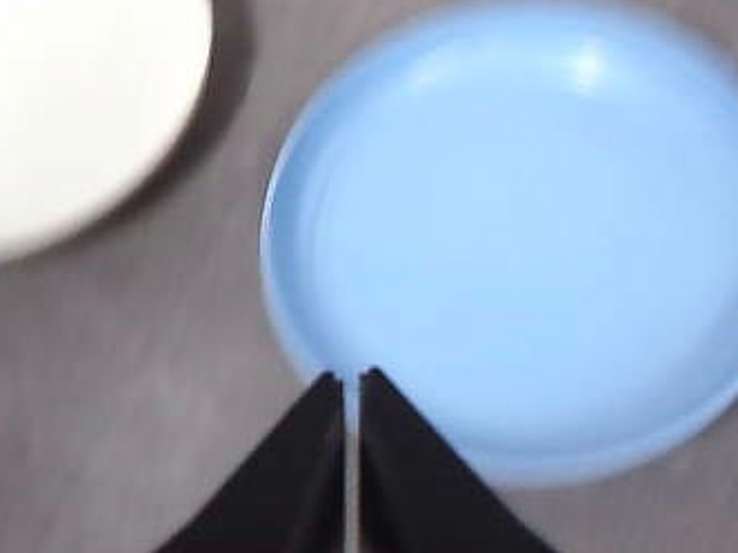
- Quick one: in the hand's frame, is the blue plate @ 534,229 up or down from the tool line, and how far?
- Down by 9.5 cm
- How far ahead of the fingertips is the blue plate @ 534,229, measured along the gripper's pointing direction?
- Roughly 25.3 cm
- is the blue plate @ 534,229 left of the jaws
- No
